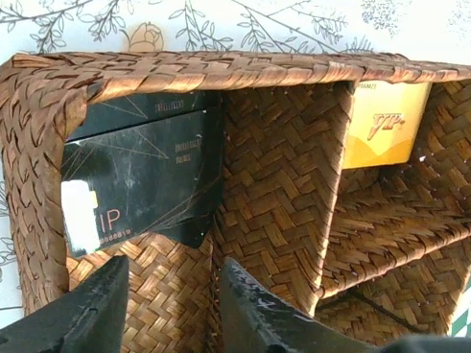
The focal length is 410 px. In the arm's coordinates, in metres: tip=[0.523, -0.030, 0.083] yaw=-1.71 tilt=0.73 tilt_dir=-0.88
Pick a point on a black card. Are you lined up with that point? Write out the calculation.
Black card: pixel (140, 170)
Going straight down, the gripper lands at: (120, 224)
Error right in the image: about 0.011 m
Error up in the image: about 0.023 m
Image right, in the arm's axes = (cos(yaw), sin(yaw)) = (cos(-1.71), sin(-1.71)) = (-0.139, -0.990)
Image up, in the arm's axes = (-sin(yaw), cos(yaw)) = (0.990, -0.139)
Move = error right * image right + error up * image up = 0.011 * (-0.139, -0.990) + 0.023 * (0.990, -0.139) = (0.021, -0.014) m
New position = tip + move = (0.523, -0.030) + (0.021, -0.014) = (0.544, -0.044) m
Distance to move = sqrt(0.021^2 + (-0.014)^2) = 0.025 m
Lined up (within 0.02 m)? 0.025 >= 0.02, so no
